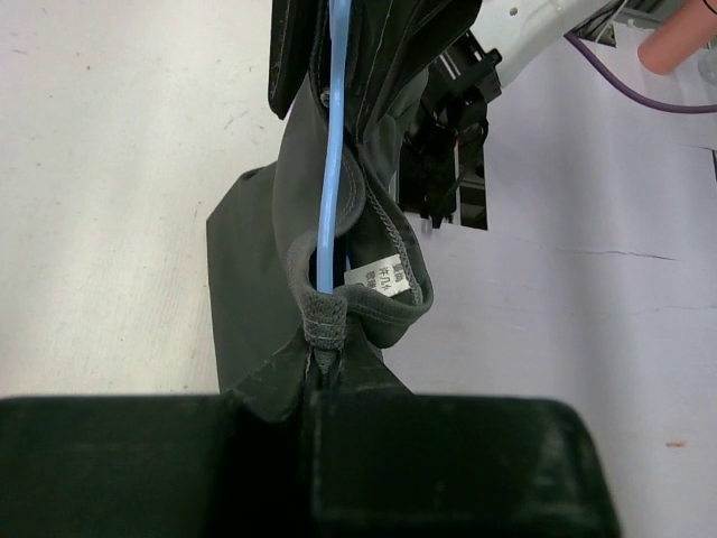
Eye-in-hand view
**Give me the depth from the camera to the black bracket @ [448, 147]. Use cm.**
around 51.6 centimeters

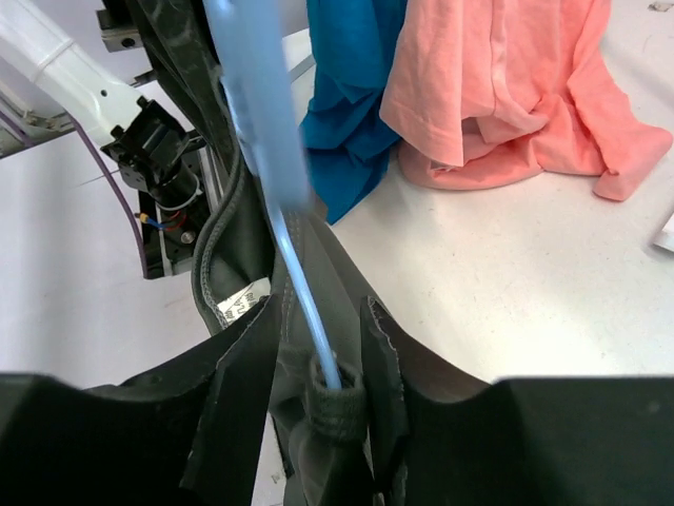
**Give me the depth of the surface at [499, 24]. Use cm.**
around 33.8 centimeters

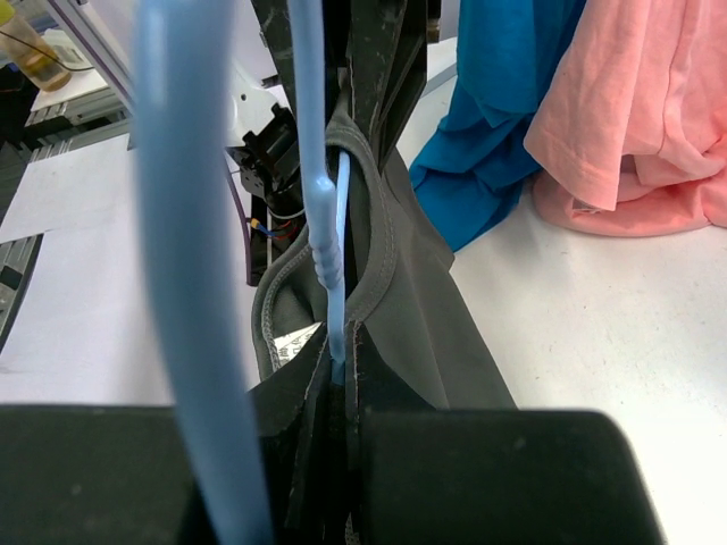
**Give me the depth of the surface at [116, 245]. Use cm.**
around 67.7 centimeters

